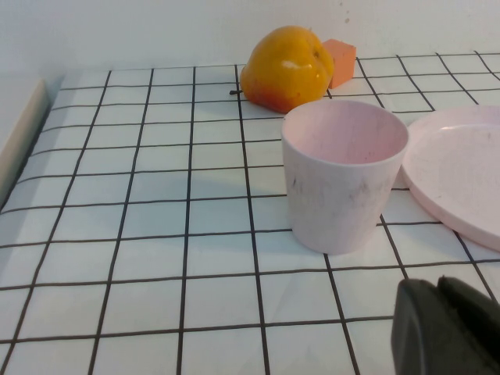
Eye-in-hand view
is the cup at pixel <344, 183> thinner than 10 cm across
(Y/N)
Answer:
Y
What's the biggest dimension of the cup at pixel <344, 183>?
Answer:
roughly 10.3 cm
